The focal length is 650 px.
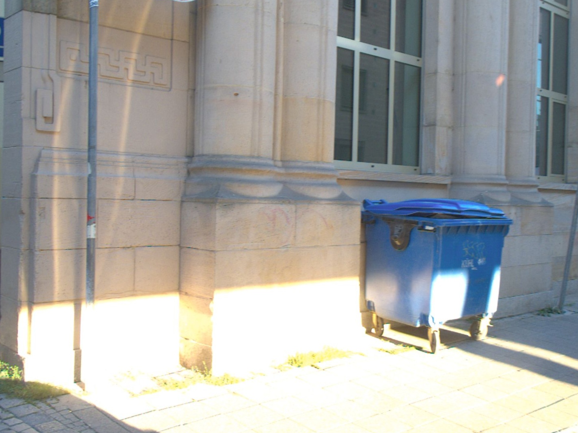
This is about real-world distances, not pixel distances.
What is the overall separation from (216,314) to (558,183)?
22.8ft

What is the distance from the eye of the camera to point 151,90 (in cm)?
521

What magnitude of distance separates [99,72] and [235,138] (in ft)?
3.66

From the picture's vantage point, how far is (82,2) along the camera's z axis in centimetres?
486

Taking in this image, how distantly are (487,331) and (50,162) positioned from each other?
4.38m

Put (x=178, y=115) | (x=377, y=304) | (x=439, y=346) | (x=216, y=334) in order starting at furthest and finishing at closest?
(x=377, y=304)
(x=439, y=346)
(x=178, y=115)
(x=216, y=334)

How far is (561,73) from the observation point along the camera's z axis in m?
10.3

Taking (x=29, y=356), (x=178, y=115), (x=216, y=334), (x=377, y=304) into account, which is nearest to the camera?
(x=29, y=356)

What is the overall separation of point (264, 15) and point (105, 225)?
2.02 m

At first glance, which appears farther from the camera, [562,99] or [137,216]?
[562,99]

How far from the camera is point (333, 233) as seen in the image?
5.73 meters

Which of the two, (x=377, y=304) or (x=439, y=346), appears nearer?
(x=439, y=346)

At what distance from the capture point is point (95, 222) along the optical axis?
15.1ft

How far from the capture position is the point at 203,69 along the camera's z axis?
17.4 ft

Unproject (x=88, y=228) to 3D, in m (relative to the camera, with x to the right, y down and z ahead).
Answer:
(-1.44, 0.08, 4.79)

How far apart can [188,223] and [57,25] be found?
170cm

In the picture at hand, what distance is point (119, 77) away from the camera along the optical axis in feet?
16.5

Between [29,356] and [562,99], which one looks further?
[562,99]

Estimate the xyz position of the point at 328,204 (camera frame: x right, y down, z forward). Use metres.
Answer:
(0.34, -0.10, 5.70)

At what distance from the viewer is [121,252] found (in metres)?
4.98

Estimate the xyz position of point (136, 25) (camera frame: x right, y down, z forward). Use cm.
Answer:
(-119, -143, 515)

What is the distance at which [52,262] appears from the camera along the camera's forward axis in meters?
4.66

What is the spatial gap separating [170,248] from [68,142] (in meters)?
1.10
